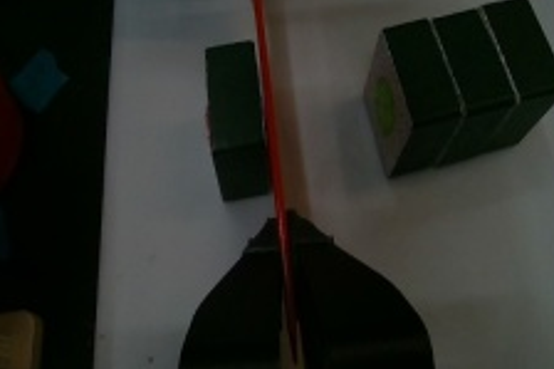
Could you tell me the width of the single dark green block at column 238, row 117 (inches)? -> 0.8 inches wide.
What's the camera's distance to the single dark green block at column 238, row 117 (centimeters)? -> Around 14.7 centimeters.
